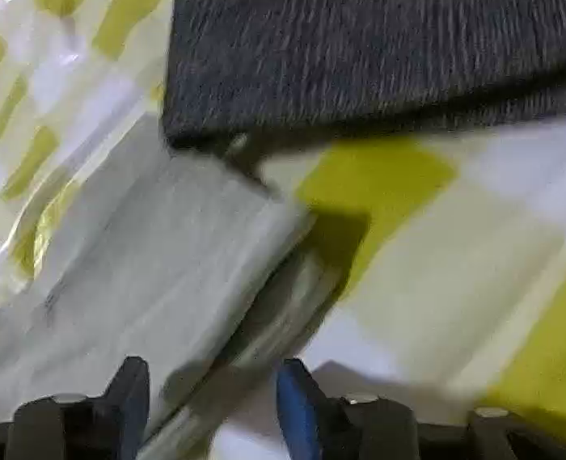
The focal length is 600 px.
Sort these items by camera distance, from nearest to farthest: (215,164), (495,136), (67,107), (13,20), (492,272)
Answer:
(492,272), (495,136), (215,164), (67,107), (13,20)

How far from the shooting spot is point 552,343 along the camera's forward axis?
0.134 meters

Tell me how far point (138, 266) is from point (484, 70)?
0.415 feet

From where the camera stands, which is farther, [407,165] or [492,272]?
[407,165]

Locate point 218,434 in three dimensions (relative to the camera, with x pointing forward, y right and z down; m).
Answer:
(0.165, -0.017, 0.058)

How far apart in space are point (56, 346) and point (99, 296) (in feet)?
0.084

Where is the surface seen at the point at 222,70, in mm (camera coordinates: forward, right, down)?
(215, -21, -58)

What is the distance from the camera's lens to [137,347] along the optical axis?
7.16 inches

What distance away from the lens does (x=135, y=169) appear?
218 millimetres

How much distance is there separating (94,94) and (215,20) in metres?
0.127

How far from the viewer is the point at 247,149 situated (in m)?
0.249

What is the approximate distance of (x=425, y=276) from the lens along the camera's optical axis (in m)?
0.168

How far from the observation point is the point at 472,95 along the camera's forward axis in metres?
0.175

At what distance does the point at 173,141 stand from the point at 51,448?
0.154 meters

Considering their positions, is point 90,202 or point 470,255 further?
point 90,202

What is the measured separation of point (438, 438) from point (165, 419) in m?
0.094

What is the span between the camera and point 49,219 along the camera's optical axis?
11.27 inches

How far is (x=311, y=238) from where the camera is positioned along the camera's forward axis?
0.203 meters

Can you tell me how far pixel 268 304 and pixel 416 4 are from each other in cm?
10.8

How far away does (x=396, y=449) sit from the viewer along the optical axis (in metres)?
0.083

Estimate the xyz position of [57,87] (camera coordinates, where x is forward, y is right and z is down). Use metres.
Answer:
(0.371, -0.147, -0.095)

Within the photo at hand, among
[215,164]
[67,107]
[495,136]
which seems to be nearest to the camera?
[495,136]

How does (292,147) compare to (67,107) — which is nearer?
(292,147)
